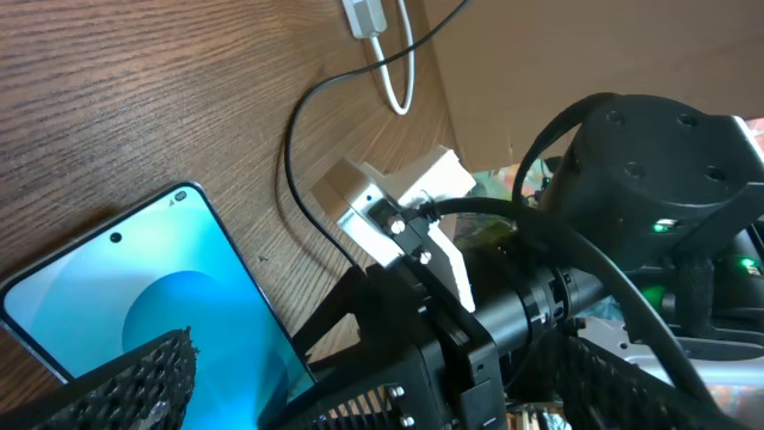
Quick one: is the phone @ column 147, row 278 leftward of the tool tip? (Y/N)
Y
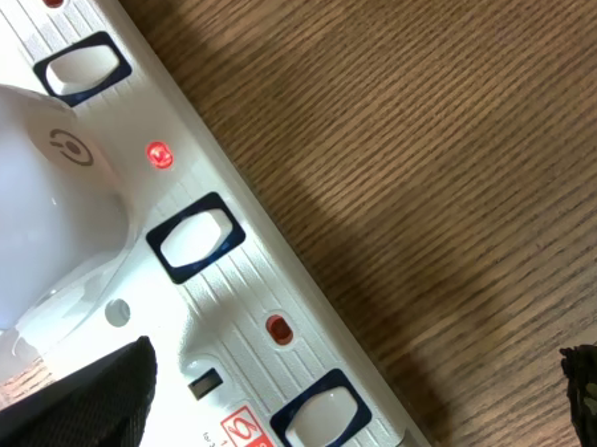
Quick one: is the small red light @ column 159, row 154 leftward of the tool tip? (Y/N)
Y
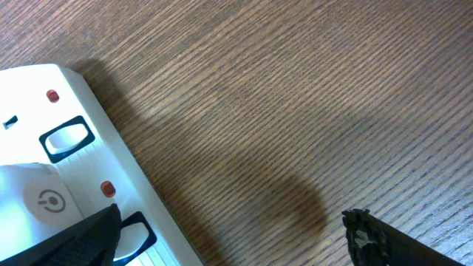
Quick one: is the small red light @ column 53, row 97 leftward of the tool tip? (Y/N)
Y
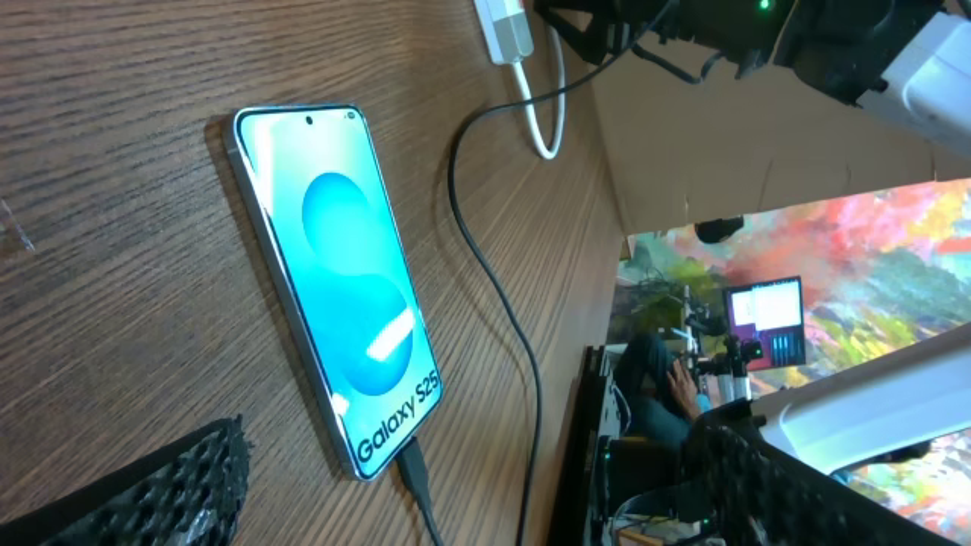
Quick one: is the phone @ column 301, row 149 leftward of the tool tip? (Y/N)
Y
